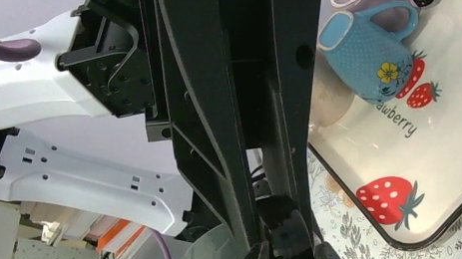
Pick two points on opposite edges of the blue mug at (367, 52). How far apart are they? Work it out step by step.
True span ≈ 10.6 cm
Opposite edges: (367, 9), (367, 101)
Span in pixels = 101 - 9 = 92 px
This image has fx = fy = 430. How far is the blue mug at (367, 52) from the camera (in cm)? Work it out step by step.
Distance from the camera = focal length * true span / span in pixels = 430 * 10.6 / 92 = 49.5 cm
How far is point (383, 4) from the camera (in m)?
0.503
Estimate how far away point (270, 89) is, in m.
0.169
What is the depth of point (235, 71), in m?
0.183
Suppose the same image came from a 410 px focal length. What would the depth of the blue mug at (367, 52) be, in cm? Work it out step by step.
Distance from the camera = focal length * true span / span in pixels = 410 * 10.6 / 92 = 47.2 cm
